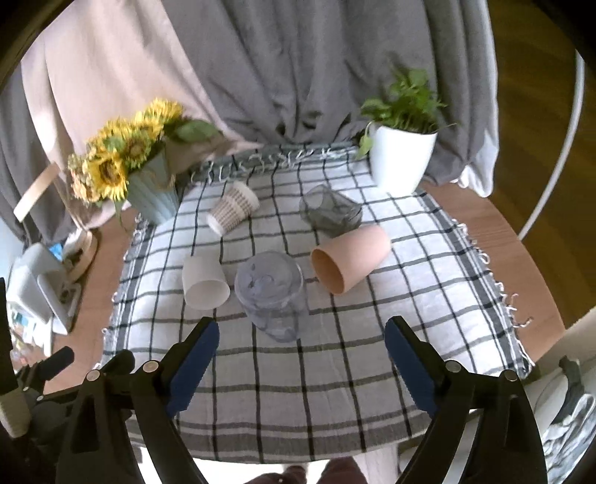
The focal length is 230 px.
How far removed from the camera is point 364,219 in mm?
420

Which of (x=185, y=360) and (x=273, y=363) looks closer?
(x=185, y=360)

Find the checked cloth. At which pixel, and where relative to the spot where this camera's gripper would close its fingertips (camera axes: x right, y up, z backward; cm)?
[335,357], offset (4.3, -9.5, -14.4)

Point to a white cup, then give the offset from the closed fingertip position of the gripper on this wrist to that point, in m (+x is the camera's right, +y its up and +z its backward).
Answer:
[204, 282], offset (-0.133, 0.001, -0.162)

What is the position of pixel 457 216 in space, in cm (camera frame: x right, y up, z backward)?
(34.2, 8.8, -41.5)

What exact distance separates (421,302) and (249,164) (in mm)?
497

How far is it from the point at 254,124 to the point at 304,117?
0.460ft

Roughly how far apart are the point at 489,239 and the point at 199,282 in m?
0.549

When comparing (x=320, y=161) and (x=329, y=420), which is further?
(x=320, y=161)

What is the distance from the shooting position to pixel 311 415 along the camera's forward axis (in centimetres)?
22.9

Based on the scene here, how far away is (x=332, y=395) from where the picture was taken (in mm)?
242

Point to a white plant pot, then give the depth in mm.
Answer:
(404, 160), 382 mm

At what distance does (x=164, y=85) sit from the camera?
0.337 metres

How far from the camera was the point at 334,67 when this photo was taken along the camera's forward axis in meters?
0.345

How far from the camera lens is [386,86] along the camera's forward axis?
0.407m

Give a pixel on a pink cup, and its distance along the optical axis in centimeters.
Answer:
[350, 259], 28.8 centimeters

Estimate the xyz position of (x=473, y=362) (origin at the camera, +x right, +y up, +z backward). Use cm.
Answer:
(24.5, -15.2, -23.3)

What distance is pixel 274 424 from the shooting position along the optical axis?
224mm

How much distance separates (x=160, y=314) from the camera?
1.081 ft

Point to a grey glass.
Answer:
(330, 212)

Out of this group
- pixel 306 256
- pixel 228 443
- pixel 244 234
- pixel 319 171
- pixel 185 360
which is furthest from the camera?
pixel 319 171

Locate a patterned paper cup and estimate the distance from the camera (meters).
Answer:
(233, 211), 0.402 meters

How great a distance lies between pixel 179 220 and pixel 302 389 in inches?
17.33
